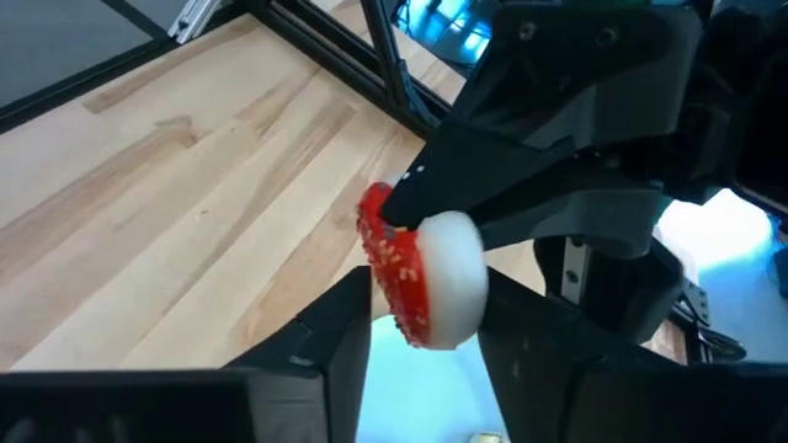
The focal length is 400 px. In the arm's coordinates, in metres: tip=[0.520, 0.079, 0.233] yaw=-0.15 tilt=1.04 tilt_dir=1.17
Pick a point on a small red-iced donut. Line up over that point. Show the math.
Small red-iced donut: at (419, 277)
Going straight down, the gripper lands at: (432, 289)
Gap right in the image ≈ -0.012 m
Gap up in the image ≈ -0.006 m (measured in the arm's xy plane; from this camera angle, the point appears above the landing spot)
Image right, in the arm's axes = (cos(yaw), sin(yaw)) = (cos(-0.15), sin(-0.15)) = (0.989, -0.149)
Image up, in the arm's axes = (-sin(yaw), cos(yaw)) = (0.149, 0.989)
Move = gap right · image right + gap up · image up = -0.012 · (0.989, -0.149) + (-0.006) · (0.149, 0.989) = (-0.013, -0.004) m
New position = tip + move = (0.520, 0.079) + (-0.013, -0.004) = (0.507, 0.075) m
Distance to move = √((-0.013)² + (-0.004)²) = 0.014 m
Lined up to begin with (within 0.02 m)? 0.014 < 0.02, so yes
